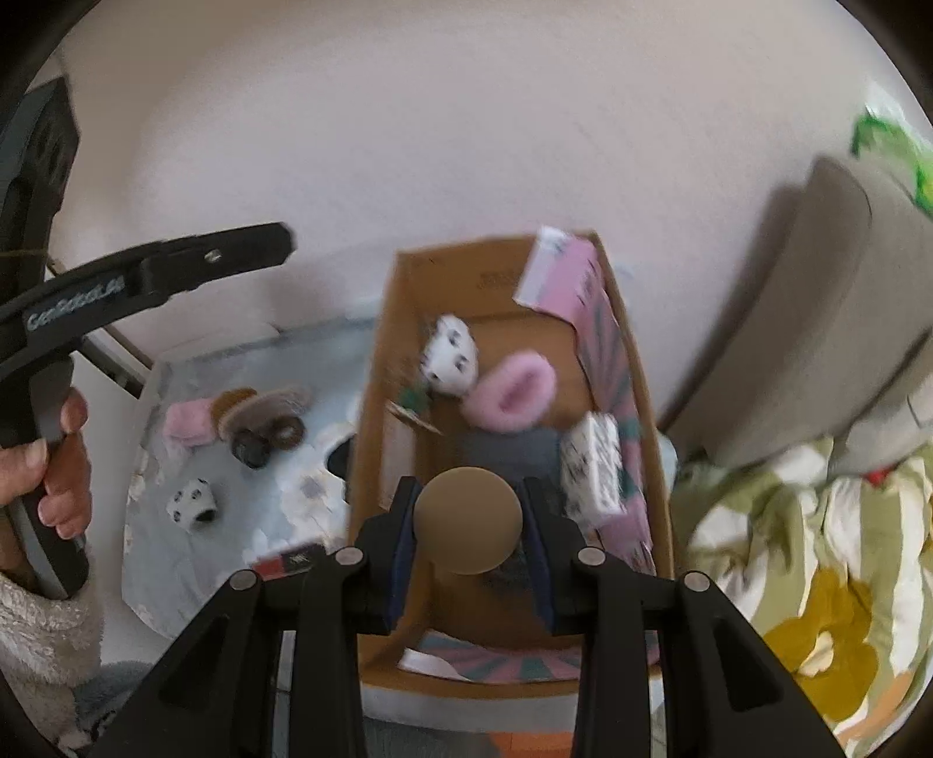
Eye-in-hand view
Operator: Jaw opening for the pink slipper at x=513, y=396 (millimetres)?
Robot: About 52mm across.
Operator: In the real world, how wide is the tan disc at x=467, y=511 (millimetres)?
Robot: Close to 31mm.
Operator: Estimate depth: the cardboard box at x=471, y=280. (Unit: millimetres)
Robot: Around 308mm.
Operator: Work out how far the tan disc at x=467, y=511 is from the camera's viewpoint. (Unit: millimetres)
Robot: 98mm.
